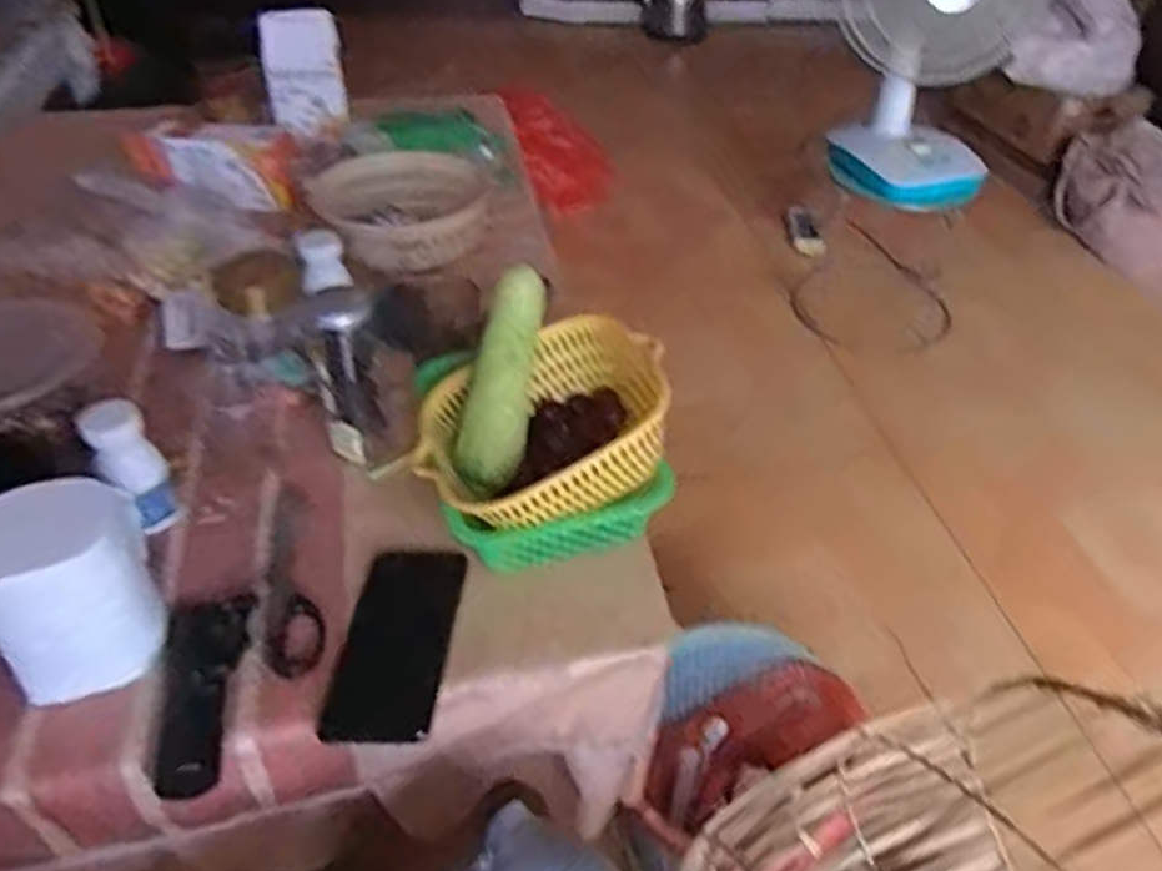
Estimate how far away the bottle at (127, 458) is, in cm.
72.5
